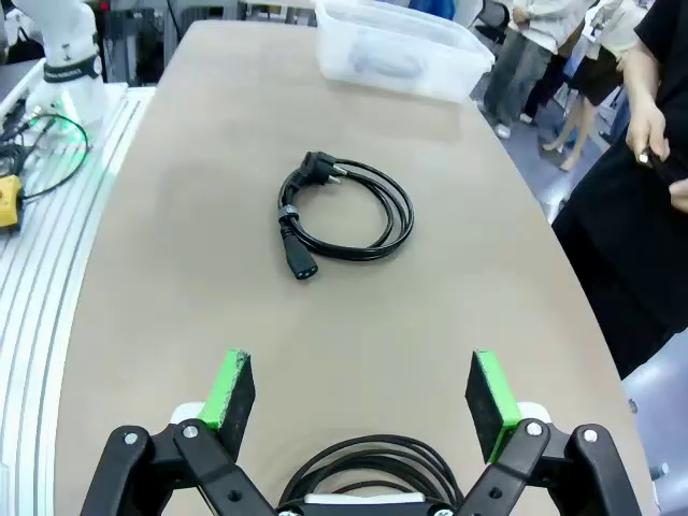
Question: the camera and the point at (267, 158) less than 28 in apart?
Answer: yes

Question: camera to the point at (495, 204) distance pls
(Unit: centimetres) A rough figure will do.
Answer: Maybe 53 cm.

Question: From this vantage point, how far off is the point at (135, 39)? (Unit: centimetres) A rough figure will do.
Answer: Close to 169 cm.

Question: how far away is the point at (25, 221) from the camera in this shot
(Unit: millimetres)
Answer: I'd say 493 mm.

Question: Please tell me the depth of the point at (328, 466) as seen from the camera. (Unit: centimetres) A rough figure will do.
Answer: It's about 26 cm away.

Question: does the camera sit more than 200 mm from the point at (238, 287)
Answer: yes

